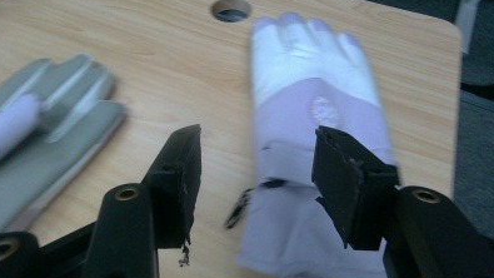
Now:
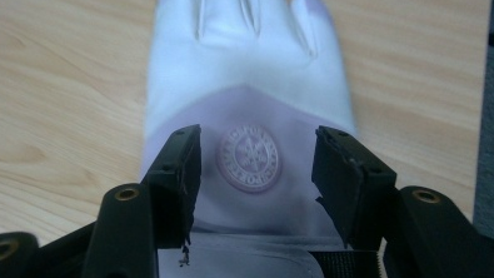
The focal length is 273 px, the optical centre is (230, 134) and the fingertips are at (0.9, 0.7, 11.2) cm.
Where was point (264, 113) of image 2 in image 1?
[331, 94]
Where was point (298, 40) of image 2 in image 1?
[345, 57]
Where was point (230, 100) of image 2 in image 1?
[311, 86]
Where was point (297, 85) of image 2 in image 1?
[347, 81]
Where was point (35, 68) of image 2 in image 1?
[163, 67]
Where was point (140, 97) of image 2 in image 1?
[239, 88]
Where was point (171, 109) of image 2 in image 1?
[276, 88]
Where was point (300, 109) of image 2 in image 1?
[350, 94]
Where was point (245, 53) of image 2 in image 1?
[318, 61]
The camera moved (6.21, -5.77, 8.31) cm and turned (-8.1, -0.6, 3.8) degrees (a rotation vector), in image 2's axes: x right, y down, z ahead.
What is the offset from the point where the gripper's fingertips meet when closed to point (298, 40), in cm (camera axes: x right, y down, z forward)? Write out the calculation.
Match in image 1: (345, 57)
Lens distortion: small
Without the rotation = (345, 57) rotated by (8.1, 0.6, -3.8) degrees = (348, 5)
Parallax in x = 348 − 298 = 50 px
Pixels from centre = 348 − 230 = 118 px
Depth = (focal length × move right − pixels from centre × move ahead) ÷ parallax = (273 × 6.21 − 118 × 8.31) ÷ 50 = (1695.33 − 980.58) ÷ 50 = 714.75 ÷ 50 = 14.3 cm
Right of the camera = (x − centre x) × depth ÷ focal length = (298 − 230) × 14.3 ÷ 273 = 3.6 cm
Down from the camera = (y − centre y) × depth ÷ focal length = (40 − 134) × 14.3 ÷ 273 = -4.9 cm
From the fingertips = (right, down, depth) − fingertips = (3.6, -4.9, 14.3) − (0.9, 0.7, 11.2) = (2.7, -5.6, 3.1) cm
Between the fingers? no
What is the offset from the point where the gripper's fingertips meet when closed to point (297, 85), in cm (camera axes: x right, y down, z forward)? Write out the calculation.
Match in image 1: (347, 81)
Lens distortion: small
Without the rotation = (347, 81) rotated by (8.1, 0.6, -3.8) degrees = (350, 31)
Parallax in y = 31 − 85 = -54 px
Pixels from centre = 31 − 134 = -103 px
Depth = (focal length × move down − pixels from centre × move ahead) ÷ parallax = (273 × (-5.77) − (-103) × 8.31) ÷ (-54) = (-1575.21 − (-855.93)) ÷ (-54) = -719.28 ÷ (-54) = 13.3 cm
Right of the camera = (x − centre x) × depth ÷ focal length = (297 − 230) × 13.3 ÷ 273 = 3.3 cm
Down from the camera = (y − centre y) × depth ÷ focal length = (85 − 134) × 13.3 ÷ 273 = -2.4 cm
From the fingertips = (right, down, depth) − fingertips = (3.3, -2.4, 13.3) − (0.9, 0.7, 11.2) = (2.4, -3.1, 2.1) cm
Between the fingers? no
